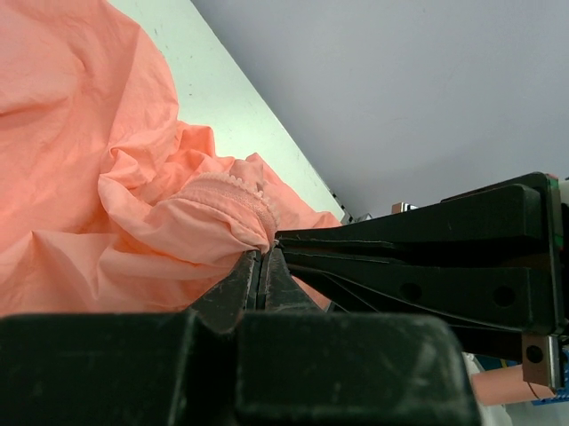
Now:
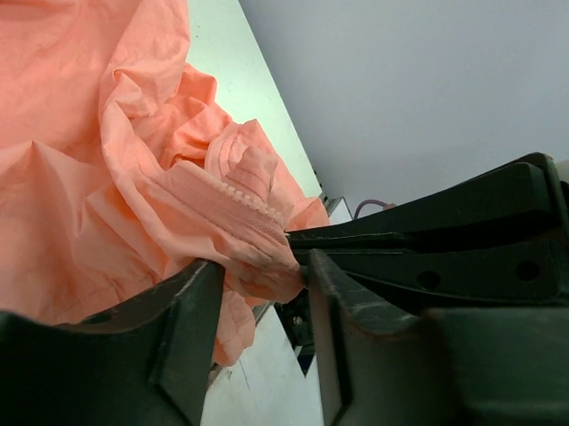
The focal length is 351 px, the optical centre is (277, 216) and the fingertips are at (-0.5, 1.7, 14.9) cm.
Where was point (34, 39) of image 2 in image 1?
[37, 138]
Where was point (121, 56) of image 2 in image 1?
[118, 133]
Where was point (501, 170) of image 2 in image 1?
[496, 190]
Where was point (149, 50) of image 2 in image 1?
[142, 121]
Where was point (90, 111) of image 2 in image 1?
[96, 191]
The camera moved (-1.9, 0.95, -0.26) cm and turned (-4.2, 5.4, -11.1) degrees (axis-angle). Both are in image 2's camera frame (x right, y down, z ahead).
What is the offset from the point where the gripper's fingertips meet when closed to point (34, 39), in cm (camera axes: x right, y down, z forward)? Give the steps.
In image 1: (37, 138)
Lens distortion: small
Without the rotation = (37, 138) rotated by (4.2, -5.4, 11.1) degrees = (3, 51)
Parallax in x = 3 - 34 = -31 px
Pixels from centre = 3 - 277 = -274 px
Depth = (focal length * move right - pixels from centre * move ahead) / parallax = (351 * (-1.9) - (-274) * (-0.26)) / (-31) = (-666.9 - 71.24) / (-31) = -738.14 / (-31) = 23.8 cm
Right of the camera: about -16.8 cm
Down from the camera: about -12.2 cm
From the fingertips = (right, down, depth) - fingertips = (-16.8, -12.2, 23.8) - (-0.5, 1.7, 14.9) = (-16.3, -13.9, 8.9) cm
Would closing now pinch that exact spot? no
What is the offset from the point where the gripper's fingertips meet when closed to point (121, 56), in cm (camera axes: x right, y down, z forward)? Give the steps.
In image 1: (118, 133)
Lens distortion: small
Without the rotation = (118, 133) rotated by (4.2, -5.4, 11.1) degrees = (95, 66)
Parallax in x = 95 - 121 = -26 px
Pixels from centre = 95 - 277 = -182 px
Depth = (focal length * move right - pixels from centre * move ahead) / parallax = (351 * (-1.9) - (-182) * (-0.26)) / (-26) = (-666.9 - 47.32) / (-26) = -714.22 / (-26) = 27.5 cm
Right of the camera: about -12.4 cm
Down from the camera: about -12.8 cm
From the fingertips = (right, down, depth) - fingertips = (-12.4, -12.8, 27.5) - (-0.5, 1.7, 14.9) = (-11.9, -14.5, 12.6) cm
Would closing now pinch that exact spot? no
